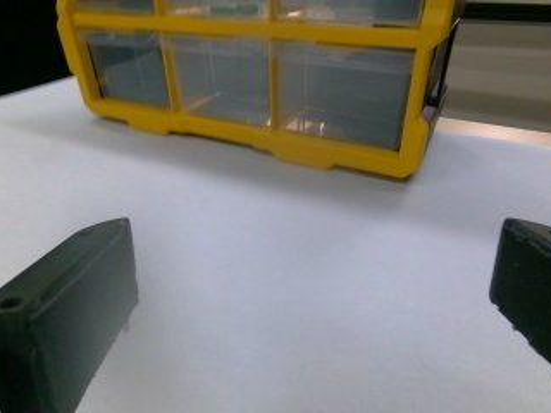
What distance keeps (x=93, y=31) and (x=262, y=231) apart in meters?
0.304

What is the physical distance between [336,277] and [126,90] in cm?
33.9

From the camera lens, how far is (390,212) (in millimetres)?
284

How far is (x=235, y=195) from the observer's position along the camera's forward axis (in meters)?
0.309

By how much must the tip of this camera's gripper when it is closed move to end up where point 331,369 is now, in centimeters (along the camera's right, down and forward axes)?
(1.7, 7.1, 6.4)

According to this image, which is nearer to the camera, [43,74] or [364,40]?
[364,40]

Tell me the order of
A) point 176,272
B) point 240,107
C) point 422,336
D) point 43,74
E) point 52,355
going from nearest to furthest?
point 52,355 < point 422,336 < point 176,272 < point 240,107 < point 43,74

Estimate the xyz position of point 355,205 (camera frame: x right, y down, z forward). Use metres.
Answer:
(0.063, -0.001, 0.293)

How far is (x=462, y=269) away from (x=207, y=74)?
0.285m

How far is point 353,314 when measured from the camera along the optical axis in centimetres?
20.4

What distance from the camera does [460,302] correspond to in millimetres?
209

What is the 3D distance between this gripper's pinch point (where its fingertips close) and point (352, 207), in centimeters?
18.6

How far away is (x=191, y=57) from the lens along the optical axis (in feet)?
1.199

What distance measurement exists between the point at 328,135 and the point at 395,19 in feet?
0.355

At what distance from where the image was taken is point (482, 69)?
131.1 centimetres

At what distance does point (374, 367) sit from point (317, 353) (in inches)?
1.08

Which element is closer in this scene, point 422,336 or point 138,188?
point 422,336

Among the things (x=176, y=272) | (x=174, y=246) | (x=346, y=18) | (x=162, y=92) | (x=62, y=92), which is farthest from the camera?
(x=62, y=92)

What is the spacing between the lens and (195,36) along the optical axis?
342 mm

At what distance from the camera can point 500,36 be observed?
124.0 cm

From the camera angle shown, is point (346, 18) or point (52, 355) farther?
point (346, 18)

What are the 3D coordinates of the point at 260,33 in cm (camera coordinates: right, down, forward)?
(-1.2, -14.5, 31.1)

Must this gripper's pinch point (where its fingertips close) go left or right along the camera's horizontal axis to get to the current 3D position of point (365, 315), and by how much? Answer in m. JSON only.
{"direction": "right", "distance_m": 0.039}

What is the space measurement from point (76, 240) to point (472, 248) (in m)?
0.242

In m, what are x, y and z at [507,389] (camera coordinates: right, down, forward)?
(0.104, 0.082, 0.166)

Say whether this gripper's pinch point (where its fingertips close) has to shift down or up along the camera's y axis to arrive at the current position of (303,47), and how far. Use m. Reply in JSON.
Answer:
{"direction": "up", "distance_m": 0.135}

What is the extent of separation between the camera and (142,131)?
428mm
